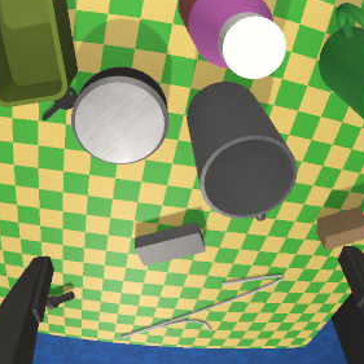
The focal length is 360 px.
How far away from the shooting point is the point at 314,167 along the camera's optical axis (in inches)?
15.02

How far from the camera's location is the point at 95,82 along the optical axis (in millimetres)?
277

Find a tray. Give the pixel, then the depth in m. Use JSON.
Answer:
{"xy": [25, 38], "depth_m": 0.274}

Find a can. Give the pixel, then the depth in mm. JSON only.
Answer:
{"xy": [120, 115], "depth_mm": 293}

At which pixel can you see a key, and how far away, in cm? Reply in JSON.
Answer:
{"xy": [62, 104], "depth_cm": 31.4}

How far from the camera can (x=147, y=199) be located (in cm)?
38.9

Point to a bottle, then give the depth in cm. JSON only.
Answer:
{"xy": [240, 37], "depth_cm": 14.9}

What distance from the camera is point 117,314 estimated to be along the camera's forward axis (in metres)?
0.513

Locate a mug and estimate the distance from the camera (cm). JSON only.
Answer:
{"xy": [244, 164], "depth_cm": 32.3}

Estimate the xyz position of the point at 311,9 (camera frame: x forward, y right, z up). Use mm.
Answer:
(281, 118, 155)

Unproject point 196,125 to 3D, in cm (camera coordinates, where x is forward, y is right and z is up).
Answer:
(28.9, 1.2, 4.7)

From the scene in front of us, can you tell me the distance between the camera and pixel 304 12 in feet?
0.927

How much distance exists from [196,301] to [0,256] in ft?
0.938

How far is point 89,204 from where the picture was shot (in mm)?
387

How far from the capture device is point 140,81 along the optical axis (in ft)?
0.920

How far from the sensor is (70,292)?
46.6 cm
